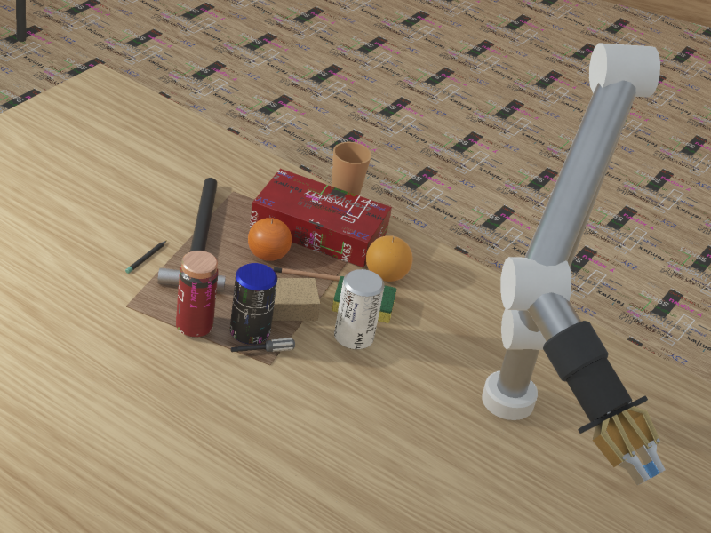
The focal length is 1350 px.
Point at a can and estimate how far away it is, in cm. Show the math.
Location: (253, 303)
Endpoints: (248, 343), (258, 262)
Size in pixels = √((258 − 248)² + (343 − 262)²) = 82 px
Real size ≈ 13.2 cm
Depth = focal length × real size / size in pixels = 1350 × 13.2 / 82 = 217.3 cm
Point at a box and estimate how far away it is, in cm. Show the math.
Location: (296, 299)
Endpoints: (275, 299), (319, 299)
Size in pixels = 319 − 275 = 44 px
Real size ≈ 7.3 cm
Depth = focal length × real size / size in pixels = 1350 × 7.3 / 44 = 224.0 cm
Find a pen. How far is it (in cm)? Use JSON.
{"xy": [307, 274], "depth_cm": 230.8}
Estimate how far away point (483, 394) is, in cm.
212.5
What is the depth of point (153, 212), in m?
2.396
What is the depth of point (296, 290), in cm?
222.2
